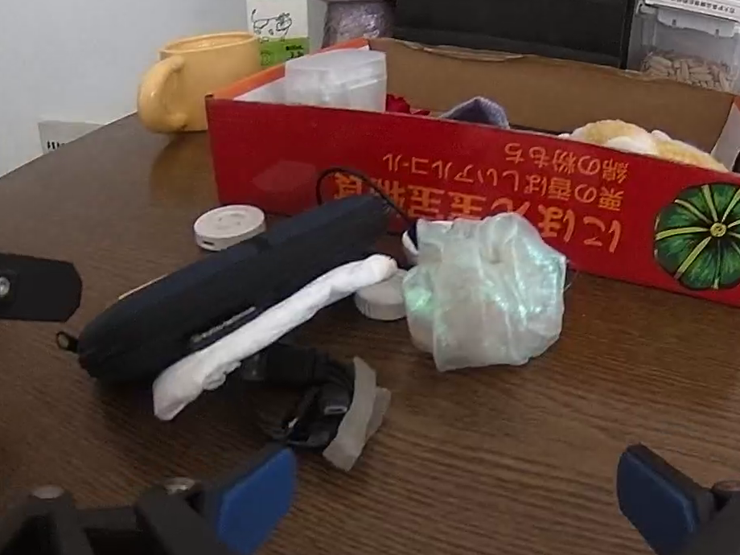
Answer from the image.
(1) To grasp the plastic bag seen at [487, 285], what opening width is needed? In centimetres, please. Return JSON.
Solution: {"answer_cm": 5.9}
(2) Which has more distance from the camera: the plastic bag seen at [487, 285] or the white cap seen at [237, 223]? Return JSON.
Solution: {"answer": "white cap"}
